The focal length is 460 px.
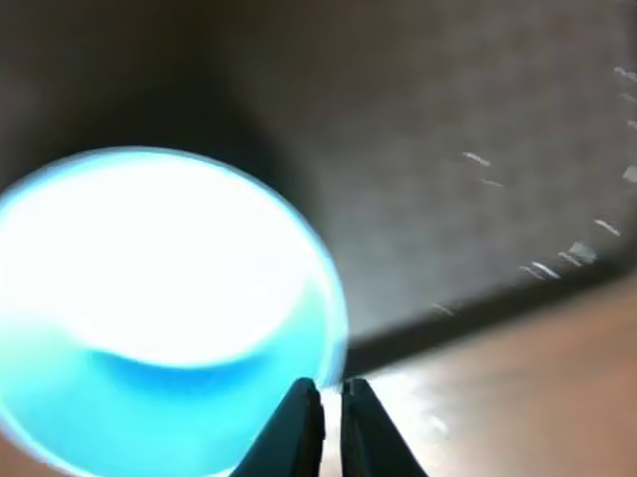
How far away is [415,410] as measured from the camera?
22.2 cm

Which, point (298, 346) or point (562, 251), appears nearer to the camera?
point (298, 346)

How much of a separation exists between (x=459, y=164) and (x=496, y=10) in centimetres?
6.2

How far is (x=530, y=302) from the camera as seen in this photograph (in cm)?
21.3

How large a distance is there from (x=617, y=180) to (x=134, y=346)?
223 millimetres

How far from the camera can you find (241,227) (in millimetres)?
188

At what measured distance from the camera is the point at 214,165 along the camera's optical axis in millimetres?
184

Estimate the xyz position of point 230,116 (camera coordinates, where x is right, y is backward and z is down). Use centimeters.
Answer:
(-3.5, -18.1, -4.8)

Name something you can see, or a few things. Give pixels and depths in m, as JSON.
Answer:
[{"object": "blue bowl", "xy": [151, 284], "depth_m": 0.188}]

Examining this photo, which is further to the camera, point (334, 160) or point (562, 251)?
point (562, 251)

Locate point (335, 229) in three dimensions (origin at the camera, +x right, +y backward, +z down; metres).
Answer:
(0.007, -0.196, -0.004)

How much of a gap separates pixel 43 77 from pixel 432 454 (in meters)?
0.238

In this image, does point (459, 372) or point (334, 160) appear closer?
point (334, 160)

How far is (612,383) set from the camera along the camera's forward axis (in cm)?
23.2

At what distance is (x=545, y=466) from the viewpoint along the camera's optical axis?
0.782 ft

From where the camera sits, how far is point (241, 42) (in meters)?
0.176

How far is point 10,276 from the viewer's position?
0.161 m

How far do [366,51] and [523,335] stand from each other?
149 mm
